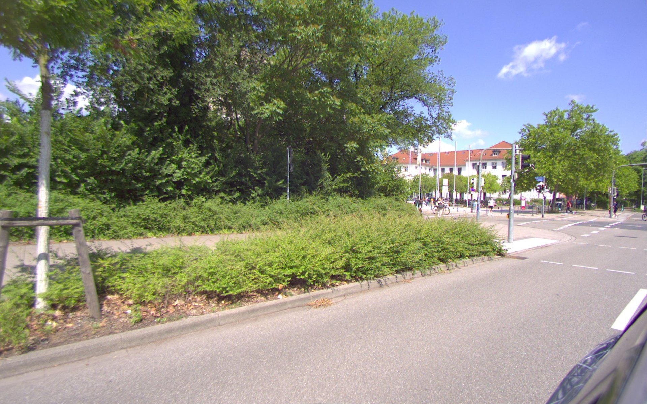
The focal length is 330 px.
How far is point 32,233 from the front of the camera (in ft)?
25.7

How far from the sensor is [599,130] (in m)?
34.6

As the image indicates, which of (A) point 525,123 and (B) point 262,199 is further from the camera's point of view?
(A) point 525,123

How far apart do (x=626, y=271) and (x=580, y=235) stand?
32.1 ft

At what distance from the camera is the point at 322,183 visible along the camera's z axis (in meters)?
15.0

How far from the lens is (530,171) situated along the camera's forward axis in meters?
39.3

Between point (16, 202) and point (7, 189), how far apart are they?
1.48ft

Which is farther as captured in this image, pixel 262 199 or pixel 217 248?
pixel 262 199

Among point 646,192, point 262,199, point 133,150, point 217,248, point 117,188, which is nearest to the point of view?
point 217,248

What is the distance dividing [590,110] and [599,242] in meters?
33.4

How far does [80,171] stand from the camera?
8.91 metres

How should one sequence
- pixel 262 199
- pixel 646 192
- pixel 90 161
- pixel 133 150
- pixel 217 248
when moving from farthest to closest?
pixel 646 192 > pixel 262 199 > pixel 133 150 > pixel 90 161 > pixel 217 248

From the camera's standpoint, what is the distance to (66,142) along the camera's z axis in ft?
29.9

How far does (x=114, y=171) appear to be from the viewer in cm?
978

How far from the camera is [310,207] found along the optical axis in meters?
13.3

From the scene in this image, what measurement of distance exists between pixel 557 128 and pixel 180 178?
41.6m

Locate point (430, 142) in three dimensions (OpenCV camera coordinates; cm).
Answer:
(863, -416, 2592)

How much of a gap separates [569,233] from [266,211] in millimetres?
15225

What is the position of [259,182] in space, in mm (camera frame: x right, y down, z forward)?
(-2480, -605, 13863)

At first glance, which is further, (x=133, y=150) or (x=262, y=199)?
(x=262, y=199)

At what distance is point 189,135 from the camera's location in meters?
13.1

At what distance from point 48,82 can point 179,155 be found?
8155 millimetres

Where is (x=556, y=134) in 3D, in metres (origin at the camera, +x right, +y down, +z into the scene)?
(26.76, -6.89, 37.74)
